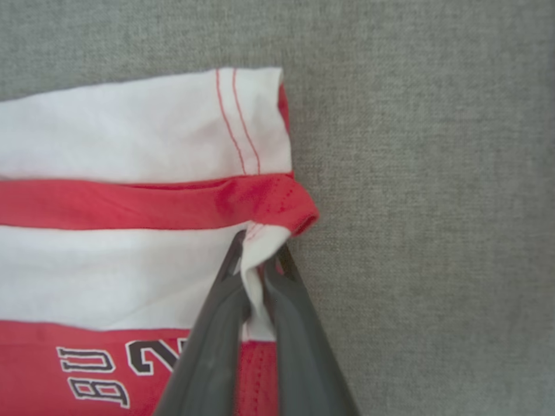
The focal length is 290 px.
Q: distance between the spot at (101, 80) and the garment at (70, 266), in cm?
Around 6.6 centimetres
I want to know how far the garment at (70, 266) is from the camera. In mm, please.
Around 96 millimetres
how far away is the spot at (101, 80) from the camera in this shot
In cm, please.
Around 9.7 centimetres
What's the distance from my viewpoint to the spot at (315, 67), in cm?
Around 9.0 centimetres
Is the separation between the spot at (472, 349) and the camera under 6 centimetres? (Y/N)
N
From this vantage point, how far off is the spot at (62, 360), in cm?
Around 10.4 centimetres
